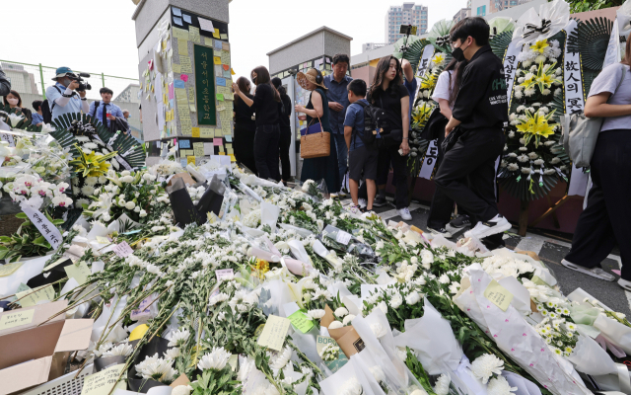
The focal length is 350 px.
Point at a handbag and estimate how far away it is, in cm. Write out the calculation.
Location: (583, 133)
Edge pixels: (570, 159), (622, 66)
Size in pixels = sqrt((622 - 570)^2 + (159 - 66)^2) = 107 px
Physical size ≈ 70.4 cm
Depth = focal length * physical size / size in pixels = 350 * 70.4 / 107 = 230.3 cm
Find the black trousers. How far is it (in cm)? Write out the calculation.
Location: (606, 204)
Edge pixels: (598, 264), (618, 129)
Size in pixels = sqrt((618 - 598)^2 + (264 - 129)^2) = 136 px
Physical size ≈ 86.9 cm
Depth = focal length * physical size / size in pixels = 350 * 86.9 / 136 = 223.6 cm
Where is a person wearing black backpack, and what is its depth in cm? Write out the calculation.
Location: (360, 145)
Edge pixels: (355, 80), (366, 210)
Size in pixels = sqrt((366 - 355)^2 + (210 - 80)^2) = 130 px
Physical size ≈ 133.6 cm
Depth = focal length * physical size / size in pixels = 350 * 133.6 / 130 = 359.7 cm
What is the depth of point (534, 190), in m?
3.014
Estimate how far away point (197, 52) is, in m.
3.437
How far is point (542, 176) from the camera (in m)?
2.988
